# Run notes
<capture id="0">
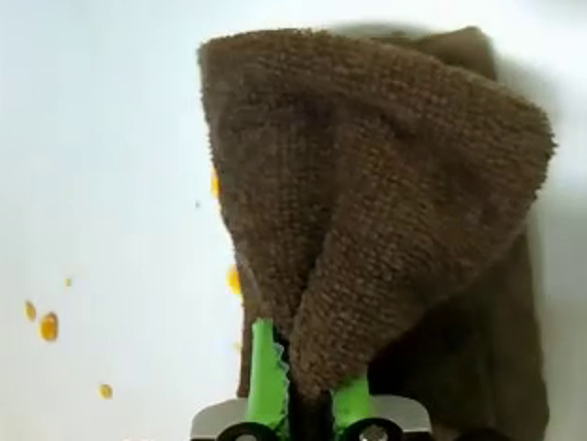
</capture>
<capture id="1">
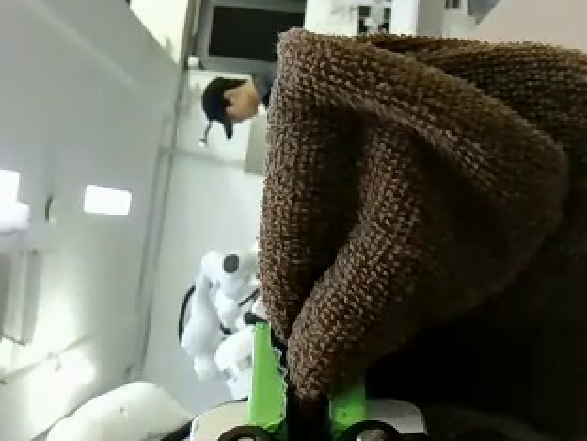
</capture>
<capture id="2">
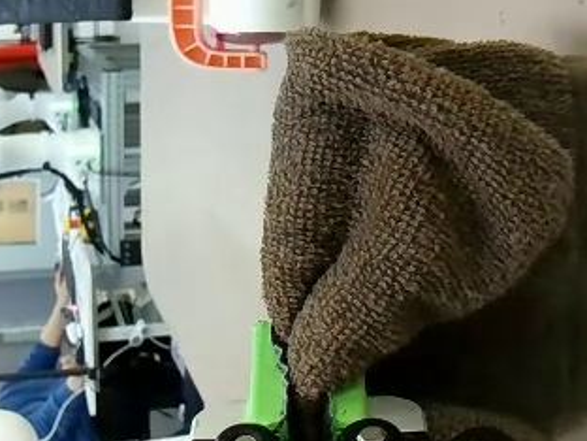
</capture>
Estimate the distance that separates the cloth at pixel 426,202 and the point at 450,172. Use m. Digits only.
0.007
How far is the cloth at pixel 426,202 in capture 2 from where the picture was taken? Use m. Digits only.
0.114
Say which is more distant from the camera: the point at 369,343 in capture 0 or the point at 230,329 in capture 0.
point at 230,329 in capture 0
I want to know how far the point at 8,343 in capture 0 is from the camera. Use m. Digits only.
0.241
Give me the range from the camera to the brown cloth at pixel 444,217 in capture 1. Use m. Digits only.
0.117
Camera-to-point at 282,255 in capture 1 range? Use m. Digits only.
0.124
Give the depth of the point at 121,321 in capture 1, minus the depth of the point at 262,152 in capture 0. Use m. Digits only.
5.135
